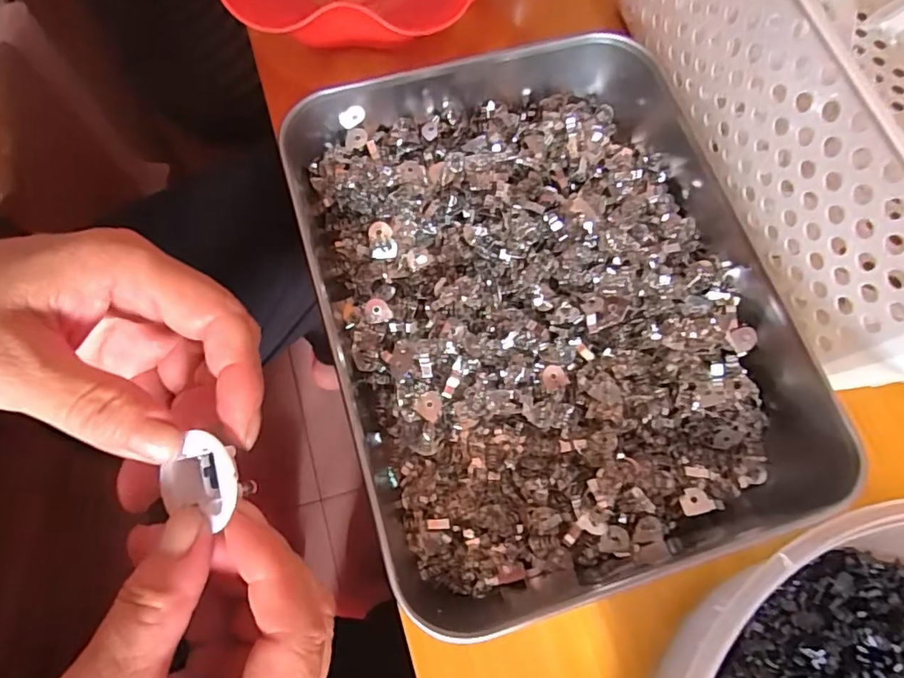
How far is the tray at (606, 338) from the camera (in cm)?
26.9
